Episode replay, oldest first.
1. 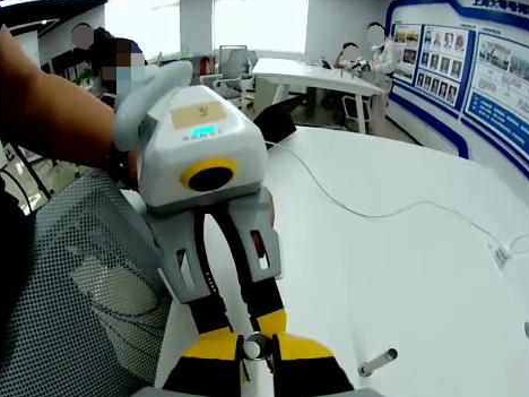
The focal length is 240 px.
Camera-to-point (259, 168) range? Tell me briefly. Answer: Roughly 5.2 inches from the viewpoint.
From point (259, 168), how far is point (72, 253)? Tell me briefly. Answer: Close to 7.8 inches.
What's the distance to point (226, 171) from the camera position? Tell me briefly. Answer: Its depth is about 4.5 inches.
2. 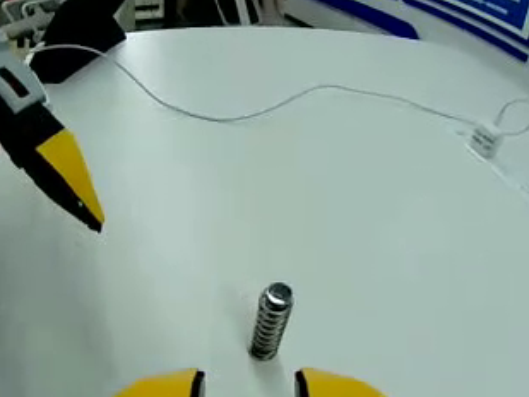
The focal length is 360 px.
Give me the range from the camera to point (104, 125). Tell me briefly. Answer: It's about 13.7 inches away.
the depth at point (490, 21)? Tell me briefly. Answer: It's roughly 70.0 inches from the lens.
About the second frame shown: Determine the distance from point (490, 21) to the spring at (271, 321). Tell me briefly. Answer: Straight line: 97.5 inches.
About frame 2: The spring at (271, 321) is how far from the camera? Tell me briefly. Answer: Close to 6.4 inches.
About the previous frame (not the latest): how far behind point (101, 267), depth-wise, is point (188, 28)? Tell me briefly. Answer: It's 128.0 inches deeper.
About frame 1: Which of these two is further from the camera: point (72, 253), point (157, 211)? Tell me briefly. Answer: Point (72, 253), it's more distant.
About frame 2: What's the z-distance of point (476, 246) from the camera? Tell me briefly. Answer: Estimated at 11.0 inches.
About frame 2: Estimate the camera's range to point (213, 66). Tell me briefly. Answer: 19.8 inches, roughly.
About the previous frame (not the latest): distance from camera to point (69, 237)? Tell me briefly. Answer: It's about 6.7 inches away.
